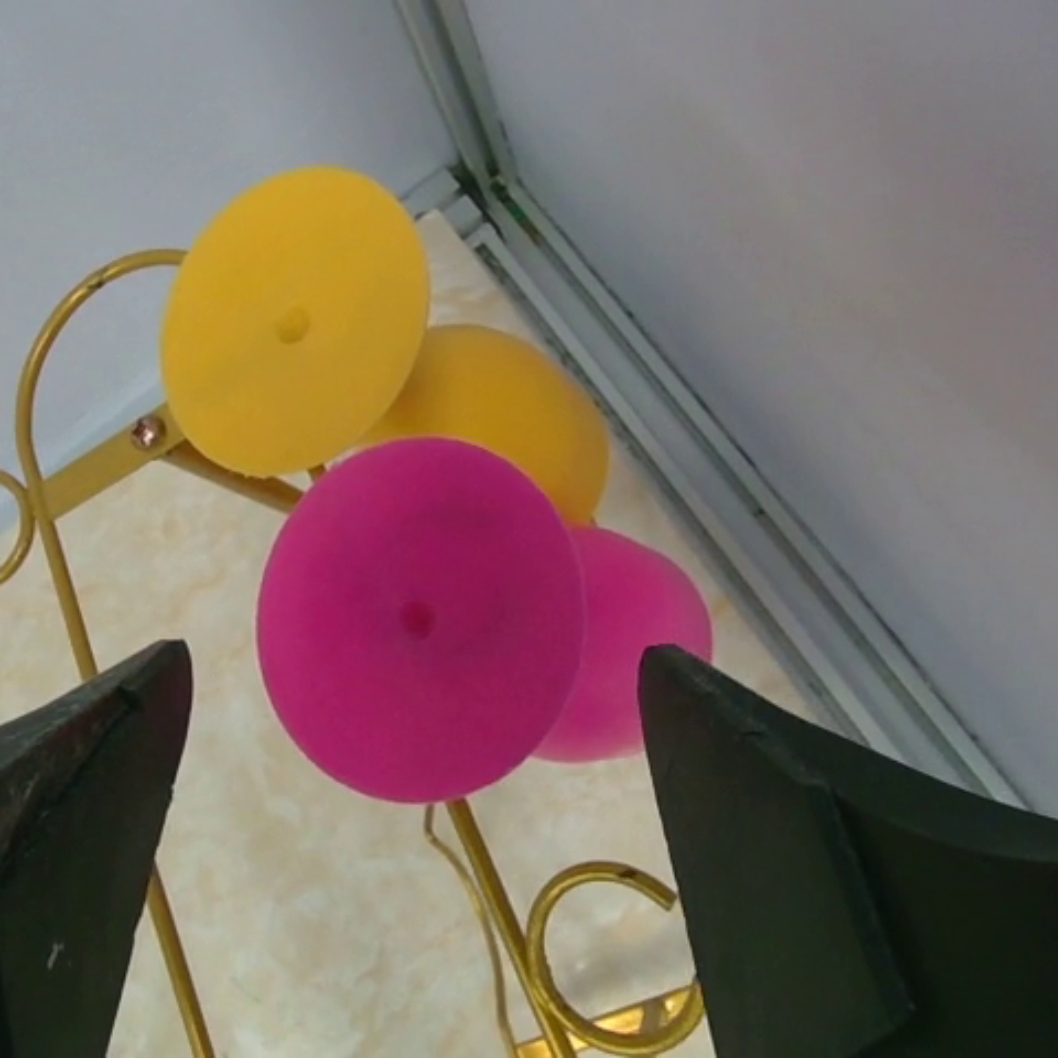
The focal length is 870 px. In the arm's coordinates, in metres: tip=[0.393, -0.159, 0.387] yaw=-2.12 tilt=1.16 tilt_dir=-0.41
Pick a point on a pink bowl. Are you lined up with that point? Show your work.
Pink bowl: pixel (422, 600)
Where the gripper would land if lowered straight down: (457, 670)
Offset right in the image: about -0.007 m
Offset up in the image: about 0.014 m
Image right, in the arm's axes = (cos(yaw), sin(yaw)) = (cos(-2.12), sin(-2.12)) = (-0.522, -0.853)
Image up, in the arm's axes = (-sin(yaw), cos(yaw)) = (0.853, -0.522)
Move = offset right * image right + offset up * image up = -0.007 * (-0.522, -0.853) + 0.014 * (0.853, -0.522) = (0.016, -0.001) m
Target = tip + move = (0.393, -0.159) + (0.016, -0.001) = (0.409, -0.160) m
Length of the move = sqrt(0.016^2 + (-0.001)^2) = 0.016 m
Lined up (within 0.02 m)? 0.016 < 0.02, so yes
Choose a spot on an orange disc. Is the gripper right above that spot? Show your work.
Orange disc: pixel (298, 298)
Where the gripper would land if lowered straight down: (457, 670)
Offset right in the image: about -0.038 m
Offset up in the image: about 0.087 m
Image right, in the arm's axes = (cos(yaw), sin(yaw)) = (cos(-2.12), sin(-2.12)) = (-0.522, -0.853)
Image up, in the arm's axes = (-sin(yaw), cos(yaw)) = (0.853, -0.522)
Move = offset right * image right + offset up * image up = -0.038 * (-0.522, -0.853) + 0.087 * (0.853, -0.522) = (0.094, -0.013) m
Target = tip + move = (0.393, -0.159) + (0.094, -0.013) = (0.487, -0.172) m
Length of the move = sqrt(0.094^2 + (-0.013)^2) = 0.095 m
Lined up (within 0.02 m)? 0.095 >= 0.02, so no
